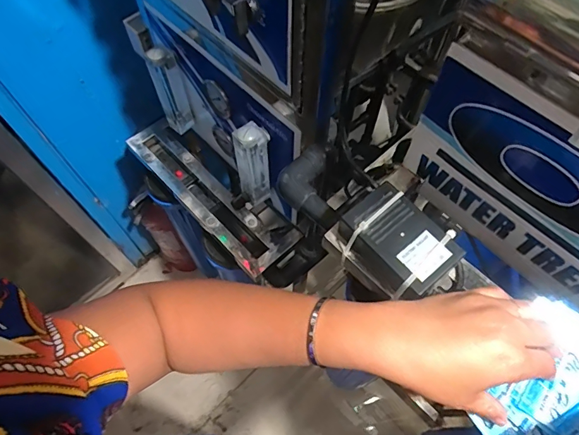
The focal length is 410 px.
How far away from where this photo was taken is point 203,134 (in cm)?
84.1

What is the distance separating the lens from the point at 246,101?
60.4cm

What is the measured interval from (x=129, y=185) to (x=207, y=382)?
2.156 feet

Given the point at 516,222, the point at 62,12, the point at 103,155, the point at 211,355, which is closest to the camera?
the point at 211,355

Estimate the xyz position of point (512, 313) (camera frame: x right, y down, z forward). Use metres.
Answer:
(0.162, 0.070, 0.298)

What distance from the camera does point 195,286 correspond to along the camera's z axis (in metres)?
0.360

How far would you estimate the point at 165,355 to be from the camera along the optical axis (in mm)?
333

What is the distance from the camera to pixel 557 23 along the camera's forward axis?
22.8 cm

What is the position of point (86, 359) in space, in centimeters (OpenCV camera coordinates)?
(-12.7, 8.9, 25.7)

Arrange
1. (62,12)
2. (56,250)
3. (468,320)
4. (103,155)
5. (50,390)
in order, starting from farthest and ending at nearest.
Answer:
(56,250)
(103,155)
(62,12)
(468,320)
(50,390)

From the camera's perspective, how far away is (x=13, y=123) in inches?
35.80

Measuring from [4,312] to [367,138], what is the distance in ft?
3.655

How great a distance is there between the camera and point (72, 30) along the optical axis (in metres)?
0.830

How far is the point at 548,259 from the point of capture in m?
0.365

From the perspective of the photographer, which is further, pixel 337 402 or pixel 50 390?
pixel 337 402

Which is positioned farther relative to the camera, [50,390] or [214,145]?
[214,145]

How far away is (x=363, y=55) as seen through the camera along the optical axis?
0.679 m

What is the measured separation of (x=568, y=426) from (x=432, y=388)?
0.409ft

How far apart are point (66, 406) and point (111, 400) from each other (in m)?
0.042

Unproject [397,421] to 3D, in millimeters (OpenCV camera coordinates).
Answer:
(334, 631, 1269)

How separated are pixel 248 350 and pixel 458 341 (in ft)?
0.505

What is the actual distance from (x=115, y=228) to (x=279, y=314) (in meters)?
1.095

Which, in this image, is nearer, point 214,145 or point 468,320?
point 468,320
